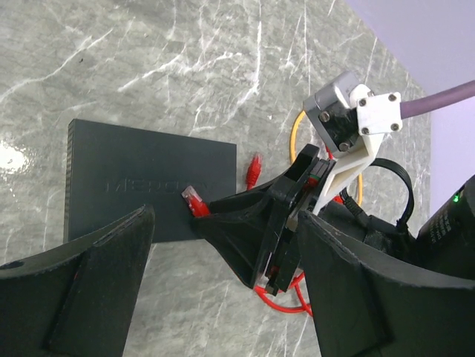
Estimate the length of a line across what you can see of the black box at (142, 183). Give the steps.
Physical size ≈ 15.8 cm
Endpoints: (66, 180), (235, 187)
Size in pixels = √((235 - 66)² + (187 - 180)²) = 169 px
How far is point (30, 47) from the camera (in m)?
0.226
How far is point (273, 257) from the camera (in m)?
0.214
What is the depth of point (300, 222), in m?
0.144
